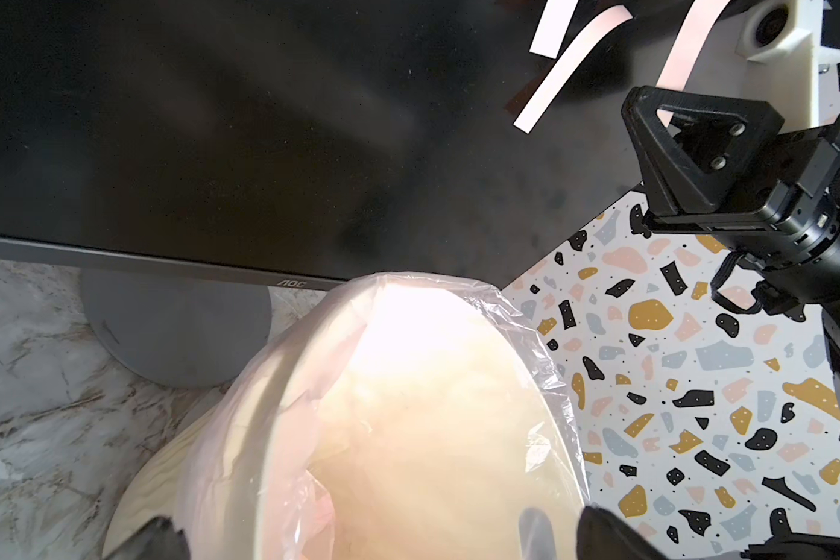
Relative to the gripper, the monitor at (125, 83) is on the left.
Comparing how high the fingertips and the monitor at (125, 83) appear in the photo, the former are lower.
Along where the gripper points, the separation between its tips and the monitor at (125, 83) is 4.4 inches.
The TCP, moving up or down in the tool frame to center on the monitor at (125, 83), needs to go 3.4 inches up.
